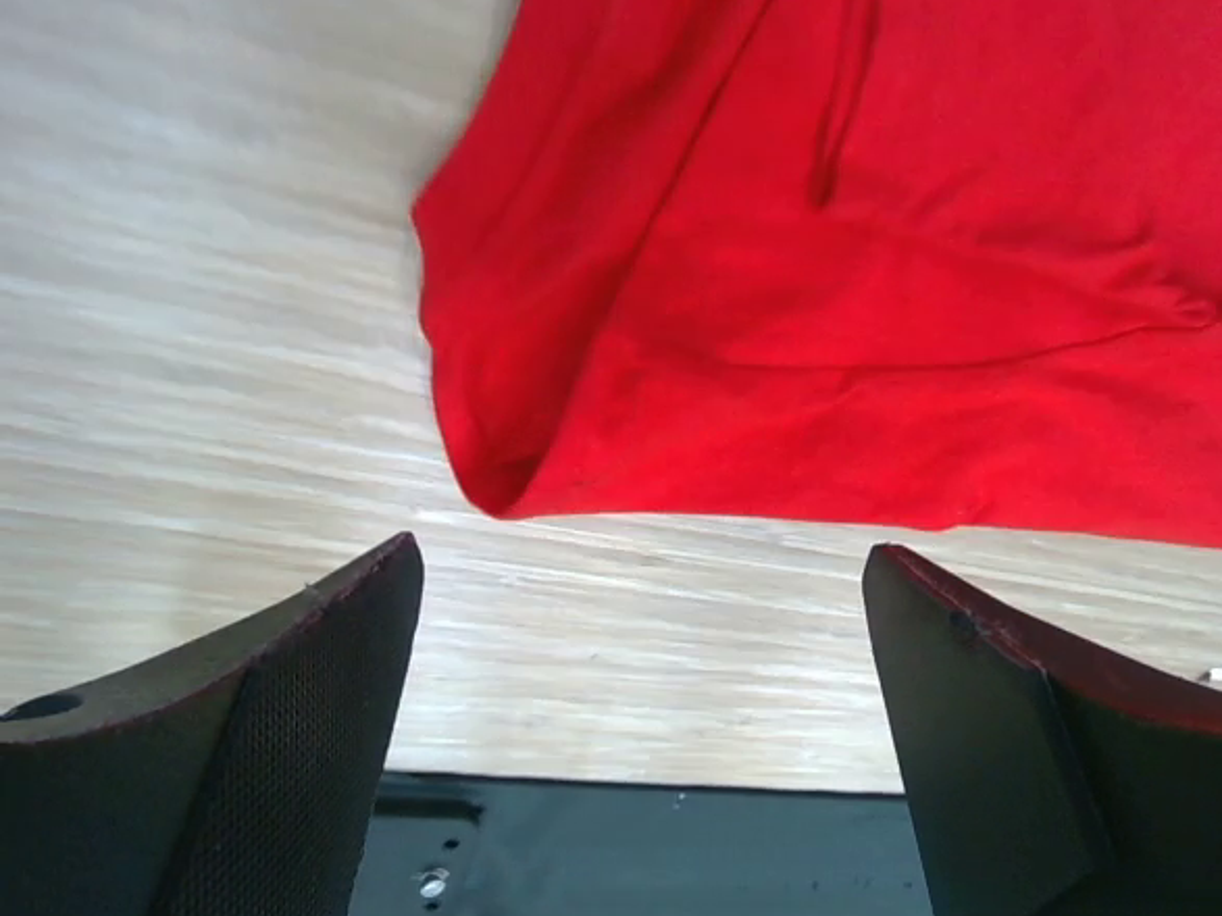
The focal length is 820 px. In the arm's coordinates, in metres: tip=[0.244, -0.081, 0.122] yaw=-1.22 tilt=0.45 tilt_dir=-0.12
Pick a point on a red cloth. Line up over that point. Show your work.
Red cloth: pixel (923, 238)
Where the gripper would land: (581, 364)
Error right in the picture ≈ 0.105 m
Error up in the picture ≈ 0.029 m
Picture right, in the arm's axes = (cos(yaw), sin(yaw)) = (cos(-1.22), sin(-1.22)) = (0.344, -0.939)
Picture up, in the arm's axes = (-sin(yaw), cos(yaw)) = (0.939, 0.344)
Move = error right · picture right + error up · picture up = 0.105 · (0.344, -0.939) + 0.029 · (0.939, 0.344) = (0.063, -0.089) m
New position = tip + move = (0.244, -0.081) + (0.063, -0.089) = (0.307, -0.170) m
Distance to move = √(0.063² + (-0.089)²) = 0.109 m
Lined up to begin with (within 0.02 m)? 0.109 ≥ 0.02, so no
